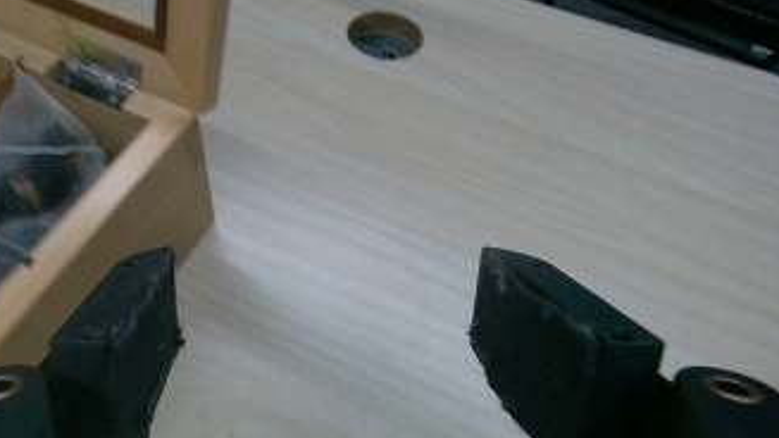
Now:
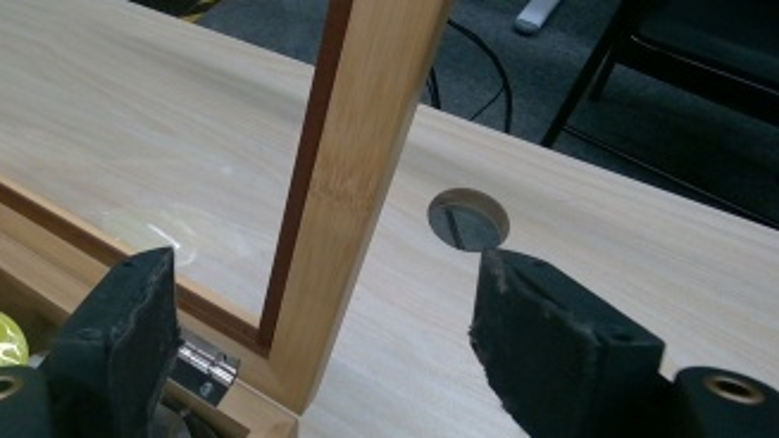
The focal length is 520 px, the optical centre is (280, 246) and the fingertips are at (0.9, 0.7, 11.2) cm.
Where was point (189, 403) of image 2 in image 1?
[98, 121]
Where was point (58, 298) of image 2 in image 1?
out of view
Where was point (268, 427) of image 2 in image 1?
[165, 118]
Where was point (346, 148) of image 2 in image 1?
out of view
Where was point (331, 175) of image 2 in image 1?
out of view
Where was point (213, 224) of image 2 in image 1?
out of view
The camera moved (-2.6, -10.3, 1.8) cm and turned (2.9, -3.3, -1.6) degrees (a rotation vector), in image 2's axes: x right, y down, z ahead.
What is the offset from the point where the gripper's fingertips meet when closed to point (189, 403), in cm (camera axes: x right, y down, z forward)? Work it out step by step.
Same point in image 1: (98, 121)
Lens distortion: small
Corrected for the turn = (98, 121) rotated by (-2.9, 3.3, 1.6) degrees = (136, 146)
Parallax in y = 146 − 403 = -257 px
Pixels from centre = 146 − 246 = -100 px
Depth = (focal length × move down − pixels from centre × move ahead) / parallax = (520 × (-10.3) − (-100) × 1.8) / (-257) = (-5356 − (-180)) / (-257) = -5176 / (-257) = 20.1 cm
Right of the camera = (x − centre x) × depth / focal length = (189 − 280) × 20.1 / 520 = -3.5 cm
Down from the camera = (y − centre y) × depth / focal length = (403 − 246) × 20.1 / 520 = 6.1 cm
From the fingertips = (right, down, depth) − fingertips = (-3.5, 6.1, 20.1) − (0.9, 0.7, 11.2) = (-4.4, 5.4, 8.9) cm
Would the fingertips close on that exact spot? no
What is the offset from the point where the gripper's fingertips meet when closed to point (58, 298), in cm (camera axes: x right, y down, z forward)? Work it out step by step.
Same point in image 1: out of view, so can't triangulate
Estimated depth ≈ 21.1 cm
Right of the camera = (x − centre x) × depth / focal length = (58 − 280) × 21.1 / 520 = -9.0 cm
Down from the camera = (y − centre y) × depth / focal length = (298 − 246) × 21.1 / 520 = 2.1 cm
From the fingertips = (right, down, depth) − fingertips = (-9.0, 2.1, 21.1) − (0.9, 0.7, 11.2) = (-9.9, 1.4, 9.9) cm
Would the fingertips close on that exact spot? no
